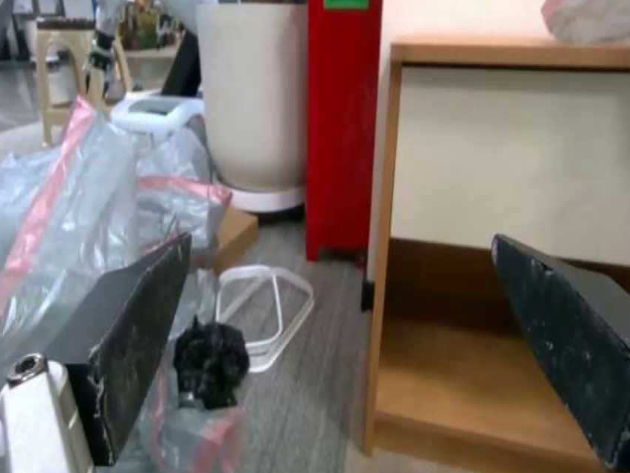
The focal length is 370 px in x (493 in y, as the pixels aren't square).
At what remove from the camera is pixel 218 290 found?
34.27 inches

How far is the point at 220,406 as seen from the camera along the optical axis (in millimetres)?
589

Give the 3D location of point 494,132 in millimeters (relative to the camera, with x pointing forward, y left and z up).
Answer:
(377, -183, 80)

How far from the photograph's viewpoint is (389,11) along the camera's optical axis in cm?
67.0

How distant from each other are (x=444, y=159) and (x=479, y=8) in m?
0.363

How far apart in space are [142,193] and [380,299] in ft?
1.562

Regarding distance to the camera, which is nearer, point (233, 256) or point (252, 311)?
point (252, 311)

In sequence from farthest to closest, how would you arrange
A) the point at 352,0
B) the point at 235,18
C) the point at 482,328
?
1. the point at 235,18
2. the point at 352,0
3. the point at 482,328

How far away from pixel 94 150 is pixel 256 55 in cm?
54.8

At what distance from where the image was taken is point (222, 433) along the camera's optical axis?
1.554 ft

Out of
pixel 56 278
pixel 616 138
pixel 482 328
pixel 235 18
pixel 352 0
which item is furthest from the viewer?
pixel 235 18

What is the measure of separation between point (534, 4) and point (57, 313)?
0.774 m

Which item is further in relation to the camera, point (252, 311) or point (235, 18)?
point (235, 18)

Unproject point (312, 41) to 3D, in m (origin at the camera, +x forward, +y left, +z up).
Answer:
(0.848, 0.006, 0.339)

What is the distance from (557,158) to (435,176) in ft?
0.384

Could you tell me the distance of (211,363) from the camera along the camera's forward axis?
0.588 meters

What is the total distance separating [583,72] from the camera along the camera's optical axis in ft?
1.128

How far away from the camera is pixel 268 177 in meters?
1.106

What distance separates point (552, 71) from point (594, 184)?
98 millimetres

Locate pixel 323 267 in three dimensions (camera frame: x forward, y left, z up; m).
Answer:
(0.981, -0.023, -0.060)

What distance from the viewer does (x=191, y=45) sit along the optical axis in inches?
56.93

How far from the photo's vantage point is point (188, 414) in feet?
1.599

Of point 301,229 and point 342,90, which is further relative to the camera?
point 301,229
